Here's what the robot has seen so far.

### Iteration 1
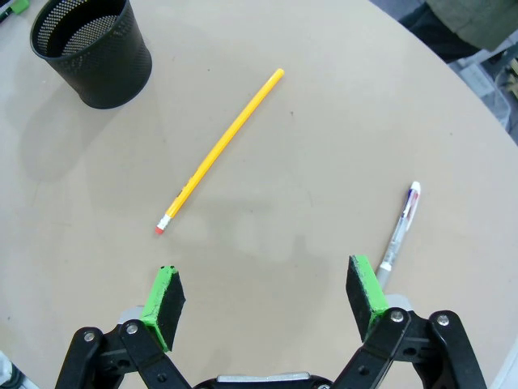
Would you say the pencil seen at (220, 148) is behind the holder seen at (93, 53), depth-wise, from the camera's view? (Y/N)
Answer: Y
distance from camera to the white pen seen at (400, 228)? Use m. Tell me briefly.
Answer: Around 0.260 metres.
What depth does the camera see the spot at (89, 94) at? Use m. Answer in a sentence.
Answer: It's roughly 0.209 metres from the lens.

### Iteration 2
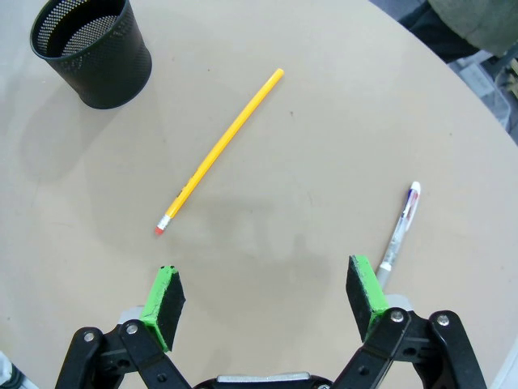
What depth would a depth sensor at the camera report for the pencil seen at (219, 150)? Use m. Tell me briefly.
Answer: 0.244 metres or so.
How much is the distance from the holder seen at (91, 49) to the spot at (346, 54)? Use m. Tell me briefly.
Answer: About 0.245 metres, straight-line.

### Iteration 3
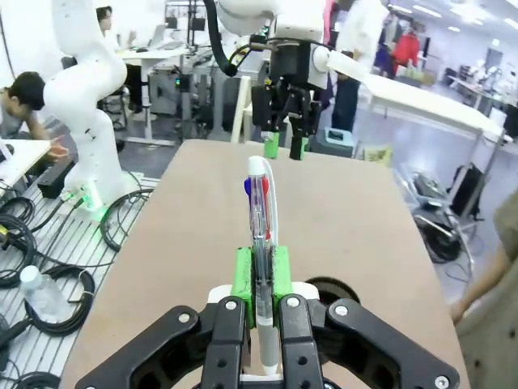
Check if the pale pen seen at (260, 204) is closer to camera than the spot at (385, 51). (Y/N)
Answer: Y

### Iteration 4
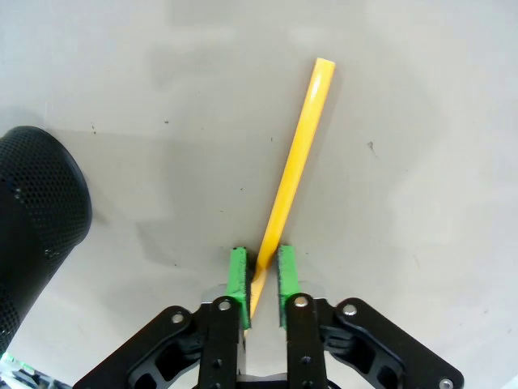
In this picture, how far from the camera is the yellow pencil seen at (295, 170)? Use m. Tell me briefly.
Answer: About 0.120 metres from the camera.
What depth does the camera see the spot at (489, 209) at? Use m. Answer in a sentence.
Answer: The spot at (489, 209) sits about 0.134 metres away.

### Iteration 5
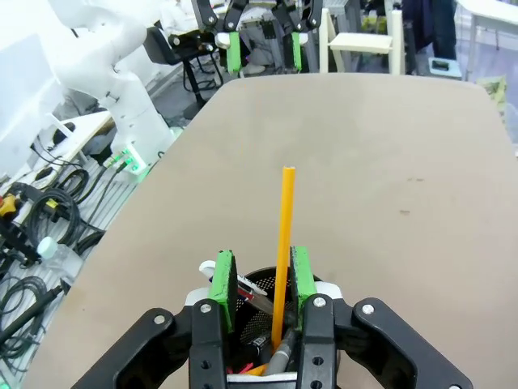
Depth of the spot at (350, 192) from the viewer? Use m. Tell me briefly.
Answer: Roughly 0.346 metres.
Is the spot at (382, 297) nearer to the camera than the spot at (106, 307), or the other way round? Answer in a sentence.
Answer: The spot at (382, 297) is closer to the camera.
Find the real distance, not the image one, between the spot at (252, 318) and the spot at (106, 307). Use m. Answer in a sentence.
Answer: My estimate is 0.233 metres.
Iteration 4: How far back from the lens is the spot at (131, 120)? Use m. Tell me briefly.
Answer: Roughly 0.117 metres.
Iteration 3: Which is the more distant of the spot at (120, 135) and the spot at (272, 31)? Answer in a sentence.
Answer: The spot at (120, 135) lies farther out.
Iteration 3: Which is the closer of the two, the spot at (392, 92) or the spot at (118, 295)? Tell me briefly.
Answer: Should be the spot at (118, 295).
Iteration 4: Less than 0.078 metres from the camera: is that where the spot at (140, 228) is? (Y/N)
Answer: N
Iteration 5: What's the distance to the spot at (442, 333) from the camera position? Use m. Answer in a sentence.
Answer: I'd say 0.209 metres.
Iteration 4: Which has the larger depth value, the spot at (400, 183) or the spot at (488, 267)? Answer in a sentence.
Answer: The spot at (488, 267) is the more distant one.
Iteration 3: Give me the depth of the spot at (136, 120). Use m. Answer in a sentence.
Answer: It's about 2.705 metres away.
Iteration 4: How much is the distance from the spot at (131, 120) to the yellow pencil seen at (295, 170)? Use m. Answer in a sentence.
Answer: I'd say 0.075 metres.
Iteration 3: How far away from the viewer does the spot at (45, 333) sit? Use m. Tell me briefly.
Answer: Depth: 0.428 metres.
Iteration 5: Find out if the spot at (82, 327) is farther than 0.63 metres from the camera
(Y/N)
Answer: N
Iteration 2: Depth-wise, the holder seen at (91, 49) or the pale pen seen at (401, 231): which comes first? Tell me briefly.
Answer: the holder
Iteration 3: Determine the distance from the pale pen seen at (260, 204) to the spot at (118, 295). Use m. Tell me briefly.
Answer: 0.369 metres or so.
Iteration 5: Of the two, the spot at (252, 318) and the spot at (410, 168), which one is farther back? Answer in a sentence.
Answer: The farther one is the spot at (410, 168).
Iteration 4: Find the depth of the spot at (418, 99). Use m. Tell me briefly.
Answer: 0.108 metres from the camera.
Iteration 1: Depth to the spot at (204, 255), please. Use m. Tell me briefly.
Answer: Roughly 0.239 metres.
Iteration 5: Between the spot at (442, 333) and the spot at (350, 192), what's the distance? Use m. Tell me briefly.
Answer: Roughly 0.196 metres.
